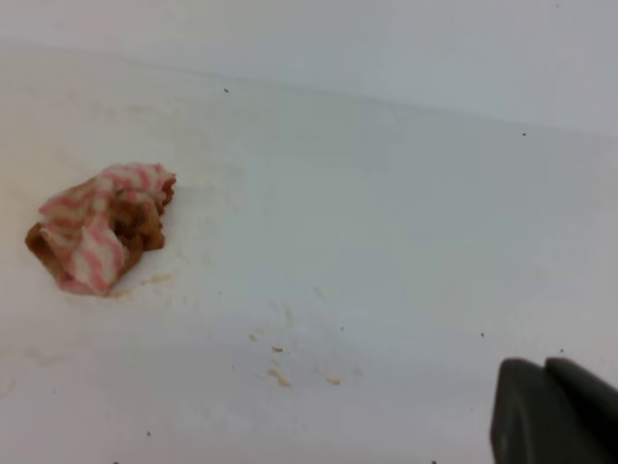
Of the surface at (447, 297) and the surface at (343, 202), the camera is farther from the surface at (343, 202).
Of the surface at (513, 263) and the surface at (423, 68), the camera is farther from the surface at (423, 68).
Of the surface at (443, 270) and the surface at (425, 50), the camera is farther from the surface at (425, 50).
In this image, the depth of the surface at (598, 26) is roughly 0.50 m.
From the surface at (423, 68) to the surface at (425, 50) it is 0.02 m.
